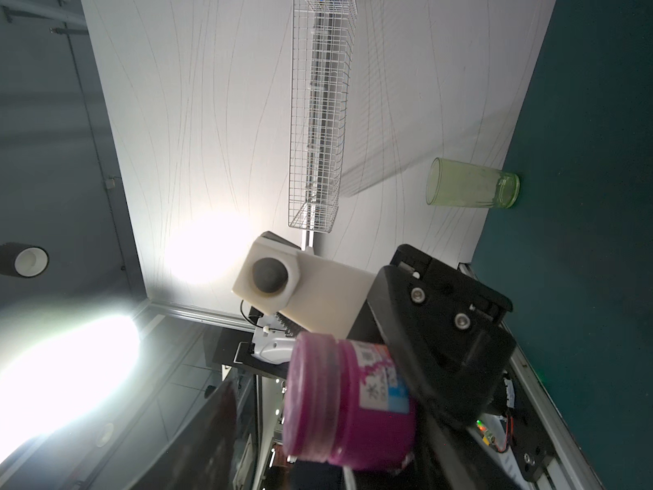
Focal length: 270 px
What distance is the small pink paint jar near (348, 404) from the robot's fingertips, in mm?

~22 mm

